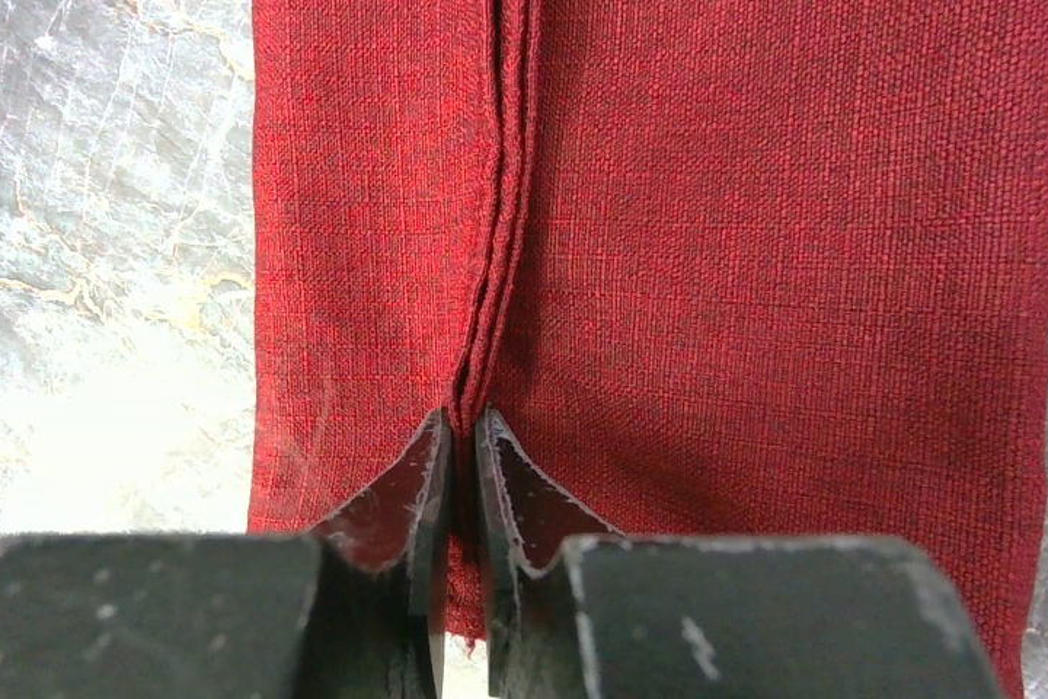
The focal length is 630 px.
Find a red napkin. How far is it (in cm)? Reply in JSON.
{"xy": [668, 224], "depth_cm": 12.8}
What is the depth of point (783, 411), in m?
0.12
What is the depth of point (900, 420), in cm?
11.4
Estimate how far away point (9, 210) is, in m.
0.21
